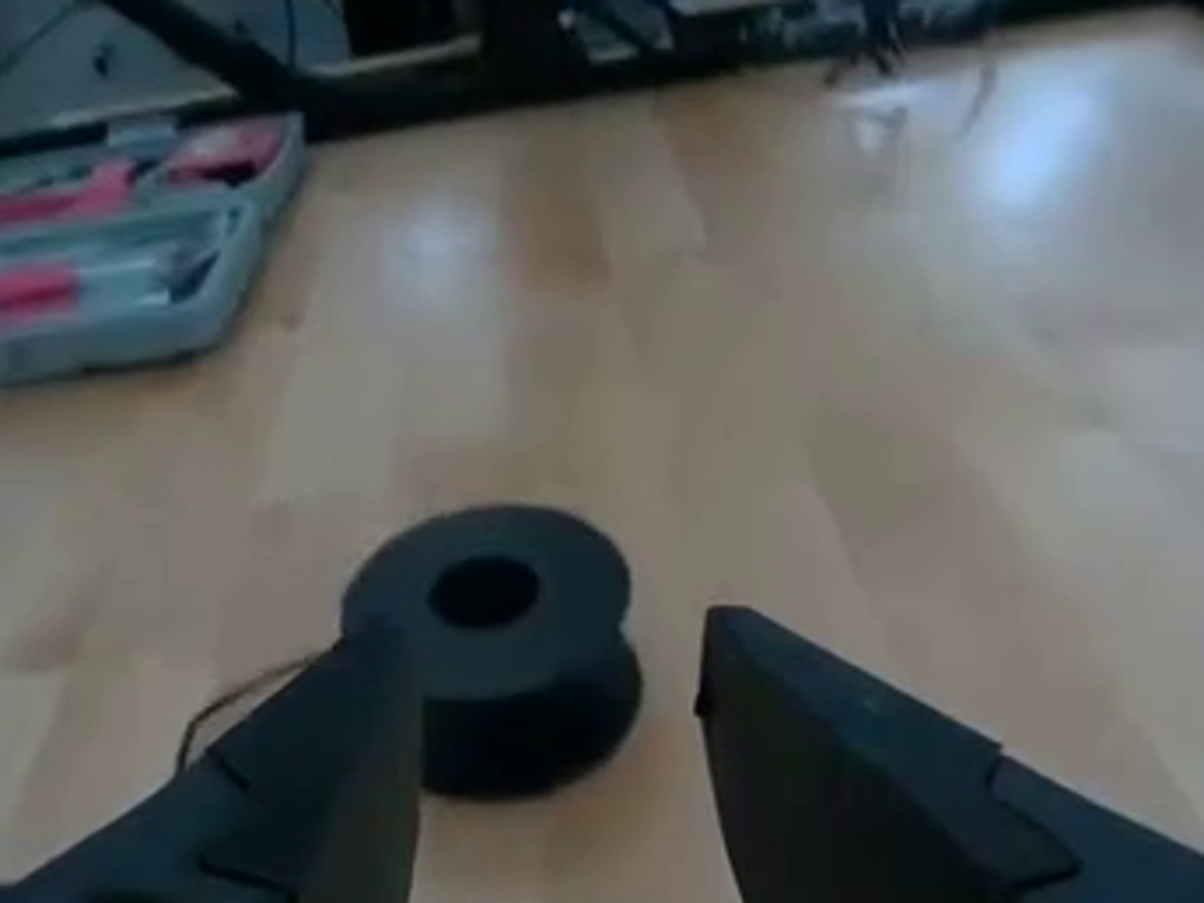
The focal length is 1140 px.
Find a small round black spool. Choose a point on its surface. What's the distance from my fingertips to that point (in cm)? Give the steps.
Where the fingertips would meet: at (564, 653), depth: about 10.9 cm
Small round black spool: at (495, 589), depth: about 27.1 cm
Forward = object depth - fingertip depth = 27.1 - 10.9 = 16.2 cm
Right of the fingertips: about -0.1 cm
Down from the fingertips: about 1.3 cm
Total distance = sqrt(forward^2 + right^2 + down^2) = sqrt(16.2^2 + (-0.1)^2 + 1.3^2) = 16.3 cm
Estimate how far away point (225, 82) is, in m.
0.670
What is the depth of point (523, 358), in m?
0.420
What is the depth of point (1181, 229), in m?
0.418
